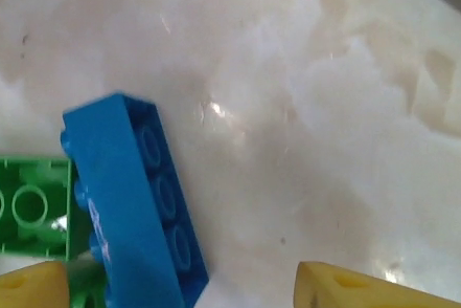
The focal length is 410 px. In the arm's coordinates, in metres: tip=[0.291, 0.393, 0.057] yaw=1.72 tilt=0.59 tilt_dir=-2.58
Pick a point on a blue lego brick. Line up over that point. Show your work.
Blue lego brick: at (144, 242)
Where the gripper would land: (216, 244)
Error right in the picture ≈ -0.014 m
Error up in the picture ≈ 0.006 m
Picture right, in the arm's axes = (cos(yaw), sin(yaw)) = (cos(1.72), sin(1.72)) = (-0.149, 0.989)
Picture up, in the arm's axes = (-sin(yaw), cos(yaw)) = (-0.989, -0.149)
Move = error right × picture right + error up × picture up = -0.014 × (-0.149, 0.989) + 0.006 × (-0.989, -0.149) = (-0.004, -0.015) m
New position = tip + move = (0.291, 0.393) + (-0.004, -0.015) = (0.287, 0.378) m
Distance to move = √((-0.004)² + (-0.015)²) = 0.016 m
Already lined up (within 0.02 m)? 0.016 < 0.02, so yes
